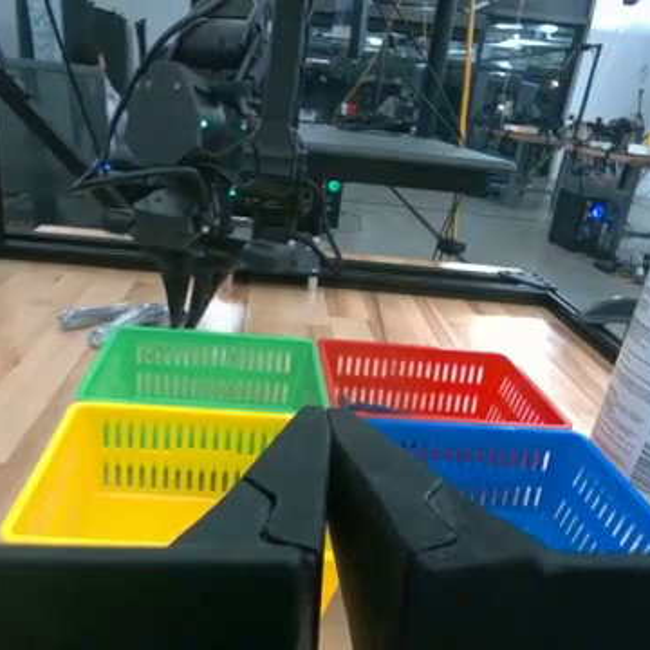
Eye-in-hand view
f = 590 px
The lateral offset of the blue tray at (533, 472) from the gripper fingertips is 0.15m to the right.
You point straight at the yellow tray at (141, 463) after moving 0.09m to the left and 0.14m down.
The TCP must translate sideways to align with the red tray at (389, 380), by 0.07m to the right.
To reach the green tray at (161, 367), the hand has to go left.
In the camera picture, the vertical way to aim at the blue tray at (533, 472) is down.
Relative to the camera, the red tray at (389, 380) sits at a depth of 0.46m.
